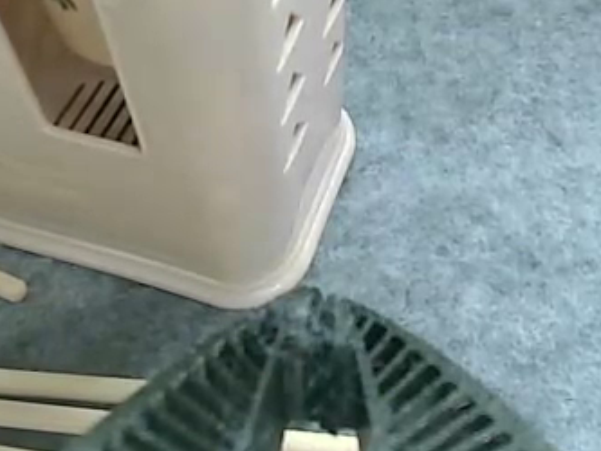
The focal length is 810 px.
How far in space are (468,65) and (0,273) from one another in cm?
14.6

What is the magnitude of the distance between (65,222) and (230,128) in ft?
0.227

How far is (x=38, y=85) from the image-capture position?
0.161m

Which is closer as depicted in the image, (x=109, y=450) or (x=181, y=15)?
(x=109, y=450)

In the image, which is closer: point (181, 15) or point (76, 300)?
point (181, 15)

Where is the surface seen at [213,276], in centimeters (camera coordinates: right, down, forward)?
(-2.1, 1.2, 20.3)

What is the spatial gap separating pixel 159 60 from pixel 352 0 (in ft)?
0.473

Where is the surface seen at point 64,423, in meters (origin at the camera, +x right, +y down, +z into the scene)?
(-0.051, 0.043, 0.188)

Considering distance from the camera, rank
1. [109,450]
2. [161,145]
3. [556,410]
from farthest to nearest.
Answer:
[556,410] → [161,145] → [109,450]

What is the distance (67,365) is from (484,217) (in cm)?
11.1

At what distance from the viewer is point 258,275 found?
7.95 inches

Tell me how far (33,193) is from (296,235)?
6.2 cm

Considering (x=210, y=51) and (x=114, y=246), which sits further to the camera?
(x=114, y=246)

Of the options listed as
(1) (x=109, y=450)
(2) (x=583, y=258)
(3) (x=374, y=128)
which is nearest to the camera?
(1) (x=109, y=450)

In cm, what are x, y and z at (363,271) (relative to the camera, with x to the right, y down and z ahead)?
(1.6, 1.2, 21.1)

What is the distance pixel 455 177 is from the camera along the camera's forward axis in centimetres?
22.6

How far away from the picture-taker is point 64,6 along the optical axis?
0.480 feet

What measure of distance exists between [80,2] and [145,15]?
21mm

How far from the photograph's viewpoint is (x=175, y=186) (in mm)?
172

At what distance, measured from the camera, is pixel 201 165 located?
6.40 inches

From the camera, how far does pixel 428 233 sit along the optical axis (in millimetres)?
217

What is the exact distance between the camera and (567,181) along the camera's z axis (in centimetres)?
22.4

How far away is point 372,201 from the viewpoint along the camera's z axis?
223 millimetres
